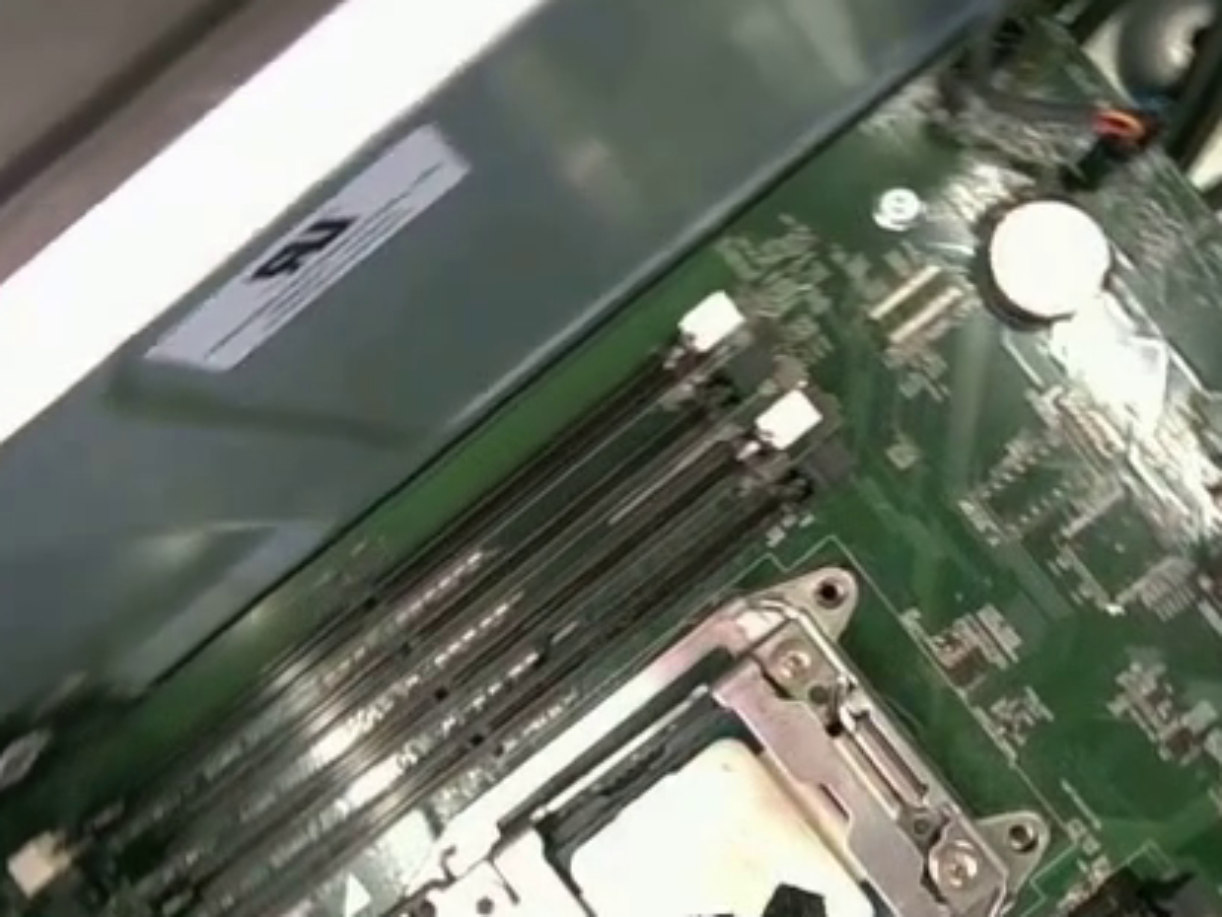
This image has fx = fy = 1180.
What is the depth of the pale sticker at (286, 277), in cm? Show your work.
Physical size ~ 3.1 cm
Opposite edges: (178, 366), (448, 145)
Size in pixels = sqrt((448 - 178)**2 + (366 - 145)**2) = 349 px
Depth = focal length * physical size / size in pixels = 1180 * 3.1 / 349 = 10.5 cm
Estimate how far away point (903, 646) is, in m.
0.212
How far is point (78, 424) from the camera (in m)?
0.100
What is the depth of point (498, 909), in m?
0.209
